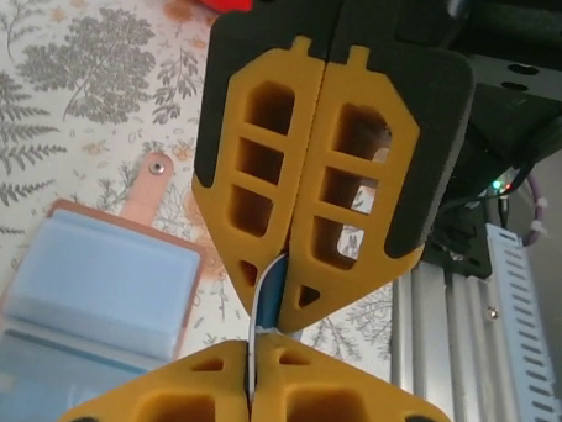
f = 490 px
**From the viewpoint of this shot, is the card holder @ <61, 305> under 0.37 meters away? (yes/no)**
Yes.

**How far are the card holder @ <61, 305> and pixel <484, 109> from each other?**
My estimate is 31.7 centimeters.

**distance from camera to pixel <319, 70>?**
It's 9.2 centimeters away.

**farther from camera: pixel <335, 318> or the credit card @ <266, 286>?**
My answer is pixel <335, 318>.

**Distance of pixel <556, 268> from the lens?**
Estimated at 46.2 centimeters.

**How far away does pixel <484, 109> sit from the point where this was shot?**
Its depth is about 36.6 centimeters.

